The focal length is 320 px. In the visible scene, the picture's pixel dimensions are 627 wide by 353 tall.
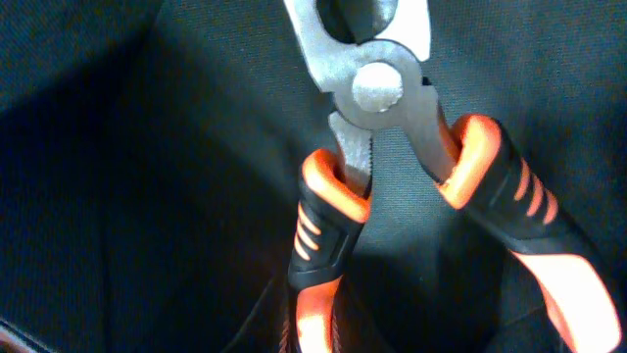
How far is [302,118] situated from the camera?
0.404 ft

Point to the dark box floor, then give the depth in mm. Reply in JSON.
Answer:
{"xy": [147, 147], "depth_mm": 142}

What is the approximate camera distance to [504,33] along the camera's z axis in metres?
0.100

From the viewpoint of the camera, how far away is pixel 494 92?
0.106m

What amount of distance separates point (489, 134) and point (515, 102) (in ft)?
0.193

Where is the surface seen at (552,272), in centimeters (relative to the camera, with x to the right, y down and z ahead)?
(5.1, 2.0, 6.6)

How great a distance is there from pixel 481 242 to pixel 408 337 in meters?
0.059

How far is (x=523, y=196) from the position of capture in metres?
0.062

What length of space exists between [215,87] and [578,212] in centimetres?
14.4

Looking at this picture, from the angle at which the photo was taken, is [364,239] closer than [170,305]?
No

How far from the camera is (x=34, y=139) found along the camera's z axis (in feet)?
0.350

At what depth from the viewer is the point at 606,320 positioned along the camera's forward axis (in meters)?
0.066

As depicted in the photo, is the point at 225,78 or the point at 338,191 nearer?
the point at 338,191

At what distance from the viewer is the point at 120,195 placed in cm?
12.5

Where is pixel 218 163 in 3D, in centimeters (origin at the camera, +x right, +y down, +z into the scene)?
(-4.0, -0.5, 13.8)

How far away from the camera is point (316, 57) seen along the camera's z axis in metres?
0.067

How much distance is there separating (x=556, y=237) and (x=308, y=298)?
55mm

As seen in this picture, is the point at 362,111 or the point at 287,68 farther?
the point at 287,68
